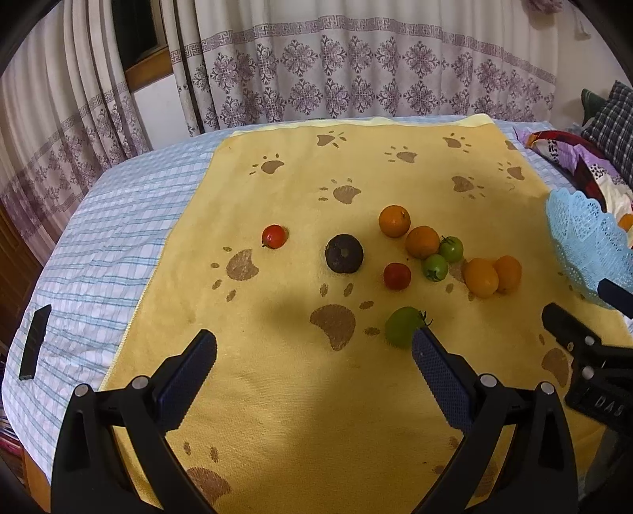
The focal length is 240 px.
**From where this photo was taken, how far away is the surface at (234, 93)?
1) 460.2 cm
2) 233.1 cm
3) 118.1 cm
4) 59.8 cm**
4

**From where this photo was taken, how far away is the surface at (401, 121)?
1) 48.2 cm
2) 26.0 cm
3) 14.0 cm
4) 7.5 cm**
1

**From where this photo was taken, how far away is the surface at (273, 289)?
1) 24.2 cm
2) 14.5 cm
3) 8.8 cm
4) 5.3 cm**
1

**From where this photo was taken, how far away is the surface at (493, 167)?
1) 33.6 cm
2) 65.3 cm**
1

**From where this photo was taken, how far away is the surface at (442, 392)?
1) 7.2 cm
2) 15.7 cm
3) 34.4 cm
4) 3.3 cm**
1

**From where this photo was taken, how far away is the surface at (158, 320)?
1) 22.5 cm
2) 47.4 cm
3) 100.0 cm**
1

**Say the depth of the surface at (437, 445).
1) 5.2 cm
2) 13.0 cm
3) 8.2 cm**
2

